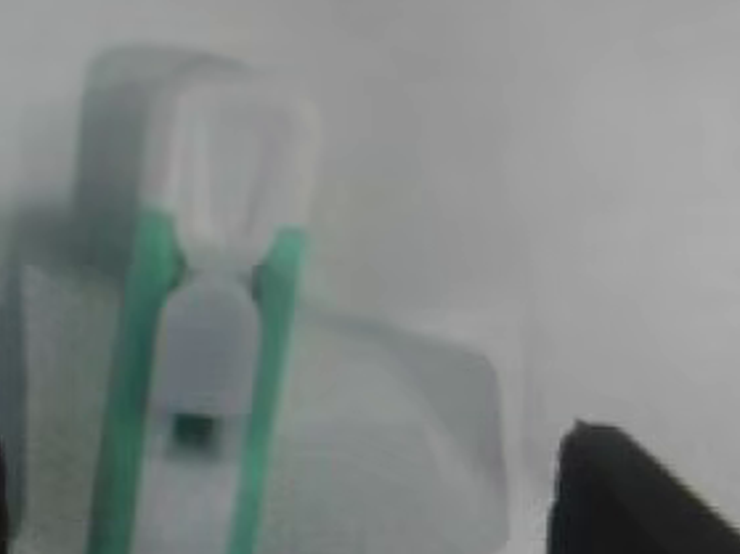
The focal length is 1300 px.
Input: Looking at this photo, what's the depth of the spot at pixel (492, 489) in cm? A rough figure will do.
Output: 14 cm
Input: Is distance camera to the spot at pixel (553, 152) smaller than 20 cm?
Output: yep
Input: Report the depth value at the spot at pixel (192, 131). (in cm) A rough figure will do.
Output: 11 cm
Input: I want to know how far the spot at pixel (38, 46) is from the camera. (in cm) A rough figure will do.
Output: 12 cm
